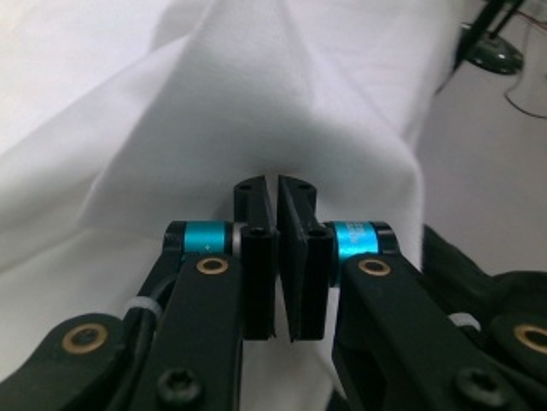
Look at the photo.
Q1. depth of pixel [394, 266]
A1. 7.6 centimetres.

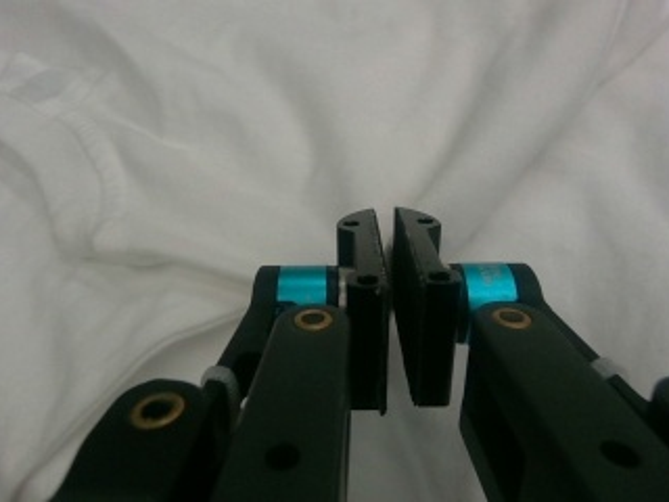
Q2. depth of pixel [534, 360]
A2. 6.5 centimetres.

